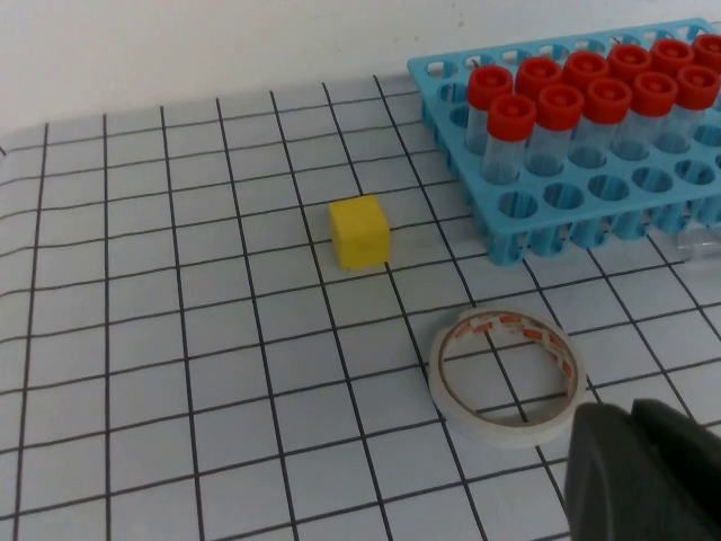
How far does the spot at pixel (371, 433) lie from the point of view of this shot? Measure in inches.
roughly 16.1 inches
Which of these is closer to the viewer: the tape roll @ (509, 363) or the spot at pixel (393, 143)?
the tape roll @ (509, 363)
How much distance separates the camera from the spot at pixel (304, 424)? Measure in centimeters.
roughly 41.5 centimeters
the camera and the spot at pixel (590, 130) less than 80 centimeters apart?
yes
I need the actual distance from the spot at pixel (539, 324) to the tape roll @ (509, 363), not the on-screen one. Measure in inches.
roughly 1.3 inches
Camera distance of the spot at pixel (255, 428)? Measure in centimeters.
roughly 41.2 centimeters
